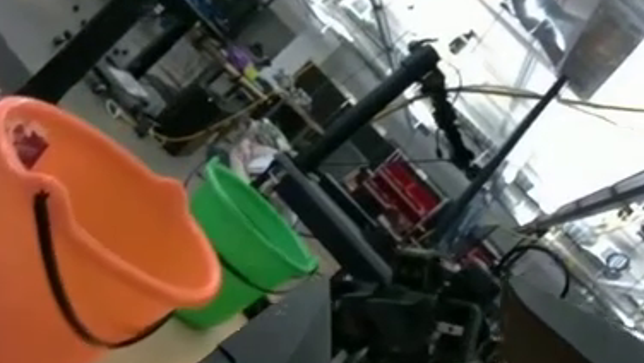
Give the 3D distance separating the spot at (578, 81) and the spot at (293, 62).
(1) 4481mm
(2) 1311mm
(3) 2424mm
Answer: 3
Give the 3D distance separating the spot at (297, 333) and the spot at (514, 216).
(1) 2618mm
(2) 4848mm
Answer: 2
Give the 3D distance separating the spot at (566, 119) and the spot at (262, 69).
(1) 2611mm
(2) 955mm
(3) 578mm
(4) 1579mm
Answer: 1
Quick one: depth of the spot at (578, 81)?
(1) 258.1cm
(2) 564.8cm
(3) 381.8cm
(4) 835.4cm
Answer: 3
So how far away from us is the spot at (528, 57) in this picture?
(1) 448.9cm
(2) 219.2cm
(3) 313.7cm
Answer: 1
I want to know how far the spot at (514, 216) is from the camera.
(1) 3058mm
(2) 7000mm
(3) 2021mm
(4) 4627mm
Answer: 4
